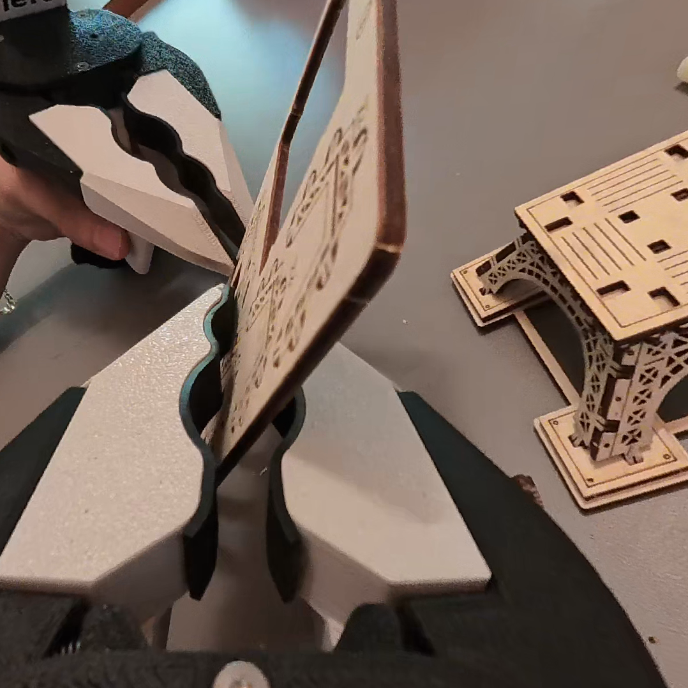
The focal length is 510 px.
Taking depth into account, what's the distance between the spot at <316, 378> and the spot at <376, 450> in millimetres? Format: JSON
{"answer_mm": 21}

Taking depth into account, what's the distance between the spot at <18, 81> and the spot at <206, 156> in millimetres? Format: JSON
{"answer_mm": 84}

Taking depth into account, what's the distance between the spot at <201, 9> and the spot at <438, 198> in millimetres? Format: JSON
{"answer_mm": 403}

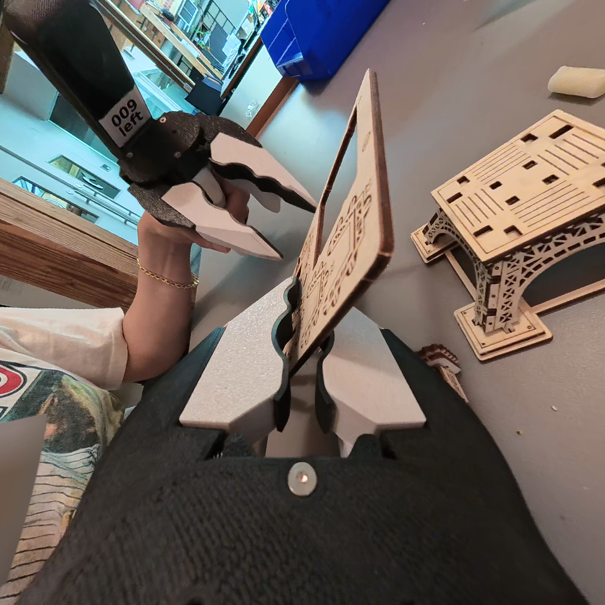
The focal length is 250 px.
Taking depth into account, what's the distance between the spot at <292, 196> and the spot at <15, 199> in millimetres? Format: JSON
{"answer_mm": 897}

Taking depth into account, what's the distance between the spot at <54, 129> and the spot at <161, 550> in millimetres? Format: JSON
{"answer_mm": 6098}

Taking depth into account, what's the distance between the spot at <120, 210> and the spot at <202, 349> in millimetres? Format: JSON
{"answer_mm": 4910}

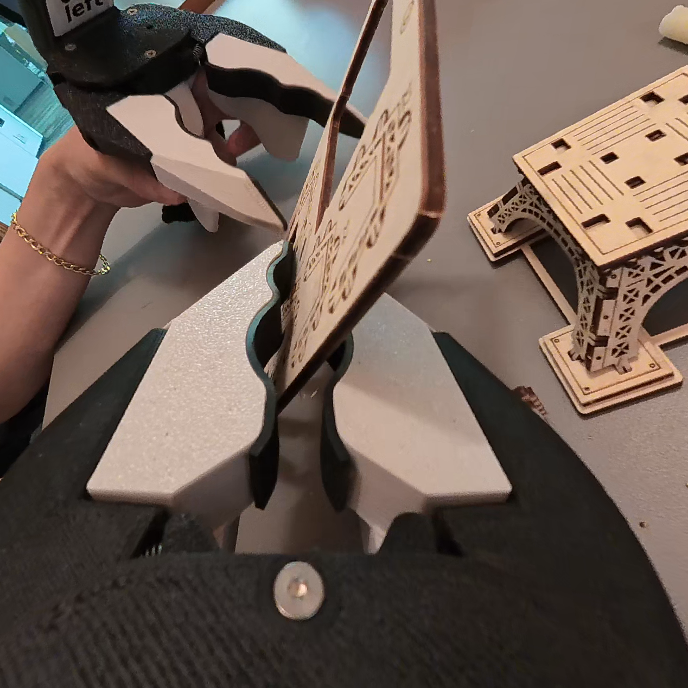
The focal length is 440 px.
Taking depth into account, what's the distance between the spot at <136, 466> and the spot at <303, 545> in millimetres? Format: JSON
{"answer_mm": 107}

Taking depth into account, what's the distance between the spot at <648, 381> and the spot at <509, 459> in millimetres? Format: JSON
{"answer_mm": 73}

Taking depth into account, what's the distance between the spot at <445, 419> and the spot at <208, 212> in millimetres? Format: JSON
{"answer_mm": 169}

